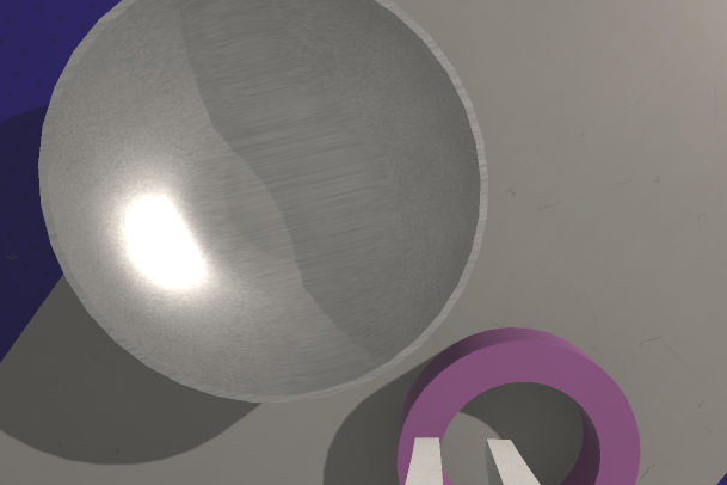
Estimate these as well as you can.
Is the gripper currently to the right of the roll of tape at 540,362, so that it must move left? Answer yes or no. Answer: no
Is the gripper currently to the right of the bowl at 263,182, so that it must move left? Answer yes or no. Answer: yes
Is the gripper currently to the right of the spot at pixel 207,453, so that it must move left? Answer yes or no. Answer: yes
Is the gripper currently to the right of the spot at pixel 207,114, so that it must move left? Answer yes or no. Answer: yes
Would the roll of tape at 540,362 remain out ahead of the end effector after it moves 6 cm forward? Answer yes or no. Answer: yes
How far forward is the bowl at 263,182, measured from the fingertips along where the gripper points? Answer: 0.123 m
